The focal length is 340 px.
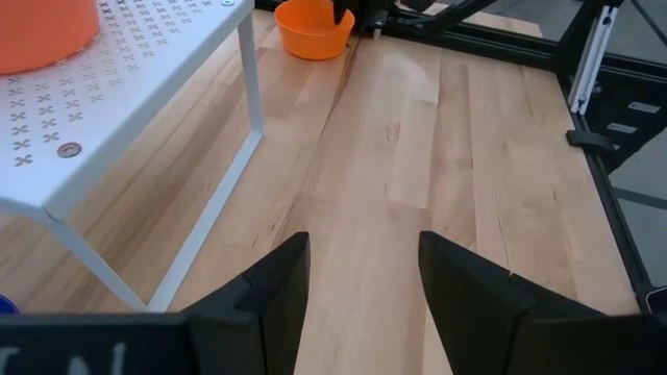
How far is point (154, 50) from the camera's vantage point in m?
0.215

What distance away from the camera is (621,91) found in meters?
0.558

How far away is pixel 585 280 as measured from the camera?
322 mm

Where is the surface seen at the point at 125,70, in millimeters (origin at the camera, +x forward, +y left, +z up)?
(199, 126, 72)

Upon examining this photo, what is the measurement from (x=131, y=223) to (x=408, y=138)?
316 millimetres

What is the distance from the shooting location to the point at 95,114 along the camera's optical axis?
0.572 feet

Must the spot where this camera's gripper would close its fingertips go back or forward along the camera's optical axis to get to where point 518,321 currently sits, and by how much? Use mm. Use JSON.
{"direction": "back", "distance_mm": 51}

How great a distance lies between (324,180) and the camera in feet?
1.197

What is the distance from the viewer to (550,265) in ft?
1.078

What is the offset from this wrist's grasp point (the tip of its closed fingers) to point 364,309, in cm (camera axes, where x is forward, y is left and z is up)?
(17.2, -1.3, -8.0)

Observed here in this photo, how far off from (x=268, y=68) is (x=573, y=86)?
18.13 inches

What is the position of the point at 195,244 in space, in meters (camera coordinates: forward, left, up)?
(0.301, 0.126, -0.047)

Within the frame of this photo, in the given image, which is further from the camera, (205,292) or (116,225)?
(116,225)

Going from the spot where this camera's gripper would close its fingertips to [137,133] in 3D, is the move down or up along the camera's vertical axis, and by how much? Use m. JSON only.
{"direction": "up", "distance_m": 0.051}

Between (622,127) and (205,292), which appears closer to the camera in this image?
(205,292)

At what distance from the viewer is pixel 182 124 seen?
0.396 metres

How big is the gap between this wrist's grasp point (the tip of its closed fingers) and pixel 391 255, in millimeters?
215

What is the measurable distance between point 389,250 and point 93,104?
251 millimetres

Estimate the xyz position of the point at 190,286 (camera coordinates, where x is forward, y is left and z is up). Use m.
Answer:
(0.278, 0.121, -0.079)

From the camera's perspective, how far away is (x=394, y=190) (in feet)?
1.204

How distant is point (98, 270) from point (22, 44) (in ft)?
0.416

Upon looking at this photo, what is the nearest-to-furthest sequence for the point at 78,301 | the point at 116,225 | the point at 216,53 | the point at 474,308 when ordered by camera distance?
1. the point at 474,308
2. the point at 78,301
3. the point at 116,225
4. the point at 216,53

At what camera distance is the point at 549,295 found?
0.218 feet

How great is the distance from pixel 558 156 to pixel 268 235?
37.8 centimetres

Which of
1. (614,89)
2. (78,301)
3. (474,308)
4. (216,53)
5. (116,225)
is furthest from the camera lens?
(614,89)

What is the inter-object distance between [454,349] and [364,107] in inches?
15.69

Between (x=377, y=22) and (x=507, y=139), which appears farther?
(x=377, y=22)
